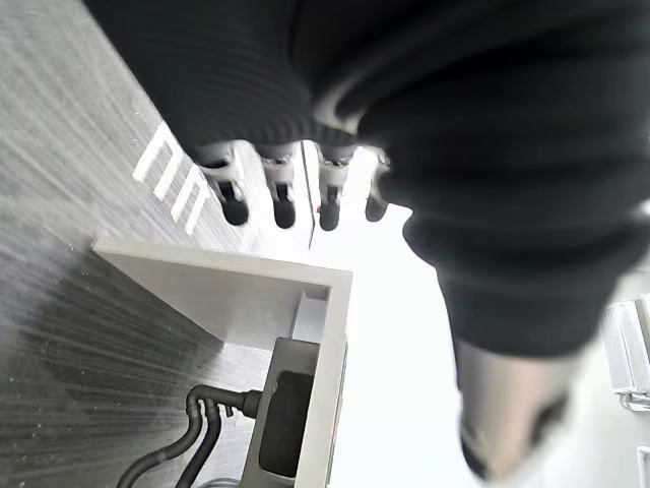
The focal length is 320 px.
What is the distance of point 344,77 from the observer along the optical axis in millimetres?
57

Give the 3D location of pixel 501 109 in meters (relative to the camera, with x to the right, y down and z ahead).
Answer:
(0.027, -0.025, 0.052)

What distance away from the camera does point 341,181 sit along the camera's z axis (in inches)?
4.82

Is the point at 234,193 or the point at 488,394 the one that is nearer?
the point at 488,394

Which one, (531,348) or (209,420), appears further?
(209,420)

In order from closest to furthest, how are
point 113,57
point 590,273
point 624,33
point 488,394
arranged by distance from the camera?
point 624,33 → point 590,273 → point 488,394 → point 113,57

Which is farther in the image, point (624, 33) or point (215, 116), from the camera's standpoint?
point (215, 116)

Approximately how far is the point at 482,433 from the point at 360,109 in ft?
0.475

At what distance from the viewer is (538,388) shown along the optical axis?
81 millimetres

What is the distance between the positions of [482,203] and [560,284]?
25 millimetres

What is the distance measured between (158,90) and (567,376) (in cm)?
11.6

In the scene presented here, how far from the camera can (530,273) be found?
0.066 m

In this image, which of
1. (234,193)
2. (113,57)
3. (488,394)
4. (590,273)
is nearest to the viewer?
(590,273)

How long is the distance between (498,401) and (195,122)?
107 millimetres

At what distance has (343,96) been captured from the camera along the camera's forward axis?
0.061m

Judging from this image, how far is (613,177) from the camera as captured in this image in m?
0.052

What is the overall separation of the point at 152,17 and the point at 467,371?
0.113m

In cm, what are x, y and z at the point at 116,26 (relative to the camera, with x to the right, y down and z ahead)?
(-4.2, -4.6, 6.1)

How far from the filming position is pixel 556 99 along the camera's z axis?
4.9 cm

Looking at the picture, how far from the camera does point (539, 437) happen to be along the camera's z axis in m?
0.091

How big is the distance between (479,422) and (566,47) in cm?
9.4

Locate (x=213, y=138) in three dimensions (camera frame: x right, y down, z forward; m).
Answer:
(-0.031, -0.032, 0.082)

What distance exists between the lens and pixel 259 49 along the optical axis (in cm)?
6.1
